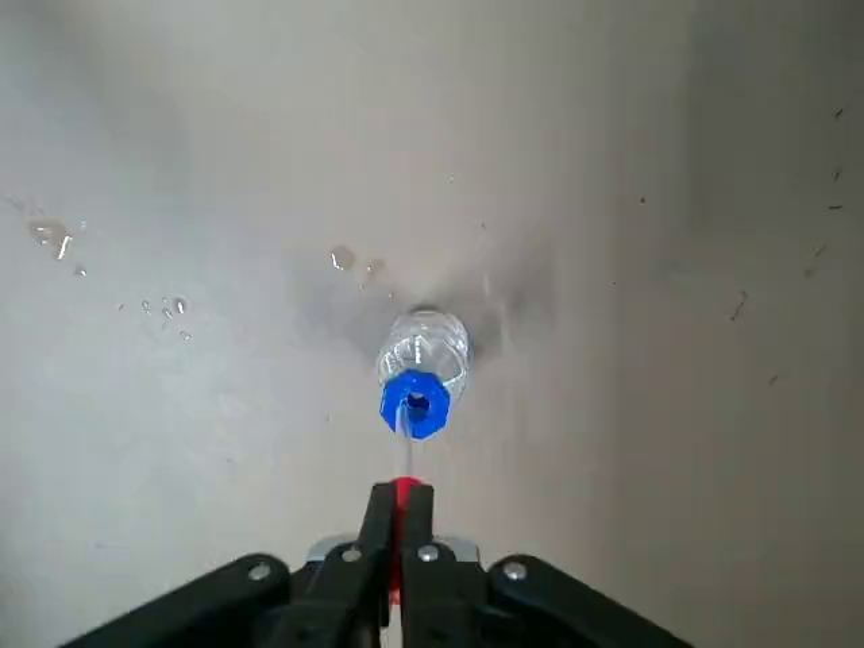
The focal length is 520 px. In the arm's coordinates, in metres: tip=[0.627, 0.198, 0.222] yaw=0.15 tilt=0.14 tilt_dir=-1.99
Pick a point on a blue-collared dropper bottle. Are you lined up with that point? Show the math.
Blue-collared dropper bottle: at (425, 362)
Where the gripper would land: (433, 382)
Error right in the image: about -0.005 m
Error up in the image: about 0.005 m
Image right, in the arm's axes = (cos(yaw), sin(yaw)) = (cos(0.15), sin(0.15)) = (0.989, 0.149)
Image up, in the arm's axes = (-sin(yaw), cos(yaw)) = (-0.149, 0.989)
Move = error right * image right + error up * image up = -0.005 * (0.989, 0.149) + 0.005 * (-0.149, 0.989) = (-0.006, 0.004) m
Target = tip + move = (0.627, 0.198) + (-0.006, 0.004) = (0.621, 0.202) m
Length of the move = sqrt((-0.006)^2 + 0.004^2) = 0.007 m
Lined up (within 0.02 m)? 0.007 < 0.02, so yes
